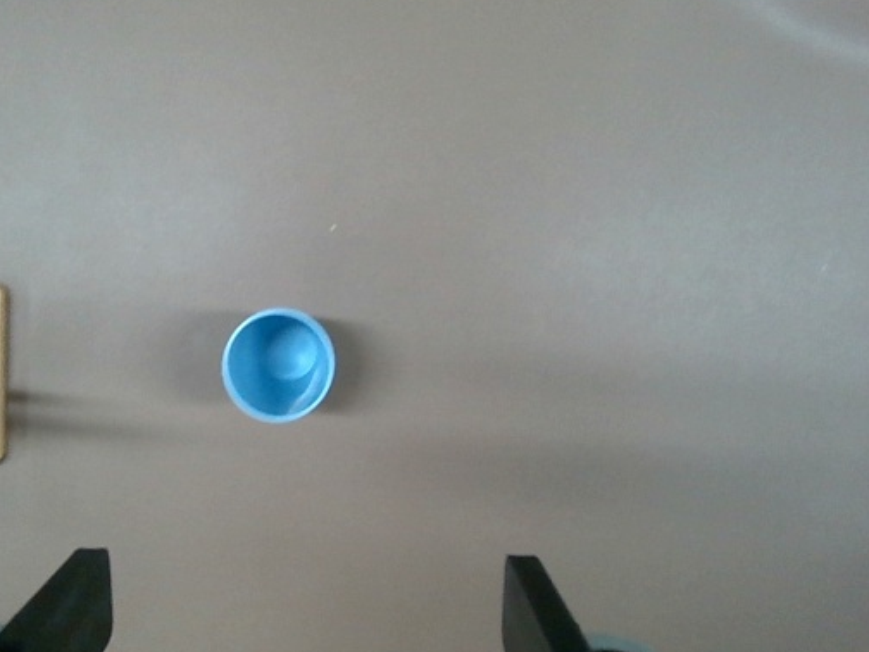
* **distance, fingertips to the small light-blue tapered plastic cup at column 278, row 357 (centimeters):** 41.0
